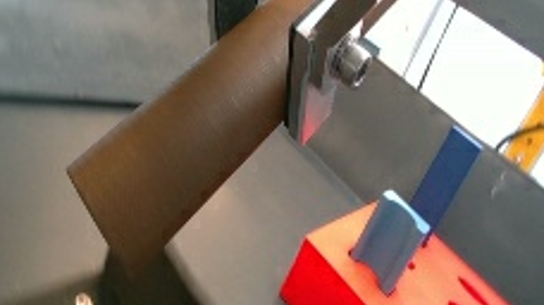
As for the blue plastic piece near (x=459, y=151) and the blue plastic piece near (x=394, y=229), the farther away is the blue plastic piece near (x=459, y=151).
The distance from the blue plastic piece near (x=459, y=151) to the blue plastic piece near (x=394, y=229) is 0.135 metres.
